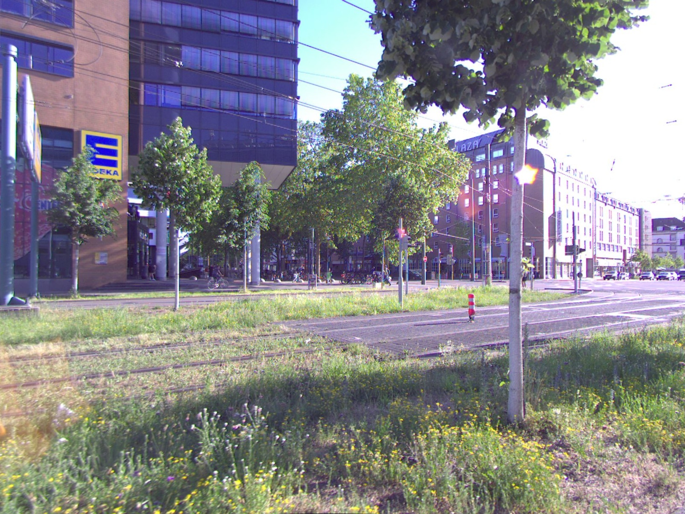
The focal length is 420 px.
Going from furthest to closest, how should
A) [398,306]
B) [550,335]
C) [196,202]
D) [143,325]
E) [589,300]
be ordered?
[589,300] > [398,306] > [196,202] > [143,325] > [550,335]

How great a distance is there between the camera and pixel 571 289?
27.2 meters

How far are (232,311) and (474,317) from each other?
24.6 ft

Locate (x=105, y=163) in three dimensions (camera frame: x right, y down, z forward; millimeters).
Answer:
(-16215, -6173, 28499)

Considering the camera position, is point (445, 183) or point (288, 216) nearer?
point (445, 183)

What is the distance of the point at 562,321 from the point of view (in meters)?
12.5

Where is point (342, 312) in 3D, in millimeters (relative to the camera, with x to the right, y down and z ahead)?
(-5, 1815, 14264)

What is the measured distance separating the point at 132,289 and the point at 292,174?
26367mm

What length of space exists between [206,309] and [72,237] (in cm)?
1531

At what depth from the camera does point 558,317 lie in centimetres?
1352

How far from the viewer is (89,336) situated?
31.6 feet

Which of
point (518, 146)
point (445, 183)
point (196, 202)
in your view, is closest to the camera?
point (518, 146)

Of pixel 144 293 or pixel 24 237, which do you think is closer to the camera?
pixel 144 293

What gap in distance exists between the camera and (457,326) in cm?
1132

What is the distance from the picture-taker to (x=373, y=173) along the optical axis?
36.1 m

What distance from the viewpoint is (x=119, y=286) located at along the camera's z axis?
27970 mm

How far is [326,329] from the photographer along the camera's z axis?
10626 millimetres

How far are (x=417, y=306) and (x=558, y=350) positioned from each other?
9409 mm

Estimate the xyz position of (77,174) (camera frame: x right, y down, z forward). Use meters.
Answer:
(-13.78, -4.14, 21.58)

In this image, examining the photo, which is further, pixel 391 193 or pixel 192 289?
pixel 192 289

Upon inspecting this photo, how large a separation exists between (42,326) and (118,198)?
71.5 feet

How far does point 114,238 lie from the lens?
1141 inches

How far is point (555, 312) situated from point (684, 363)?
9.31 meters
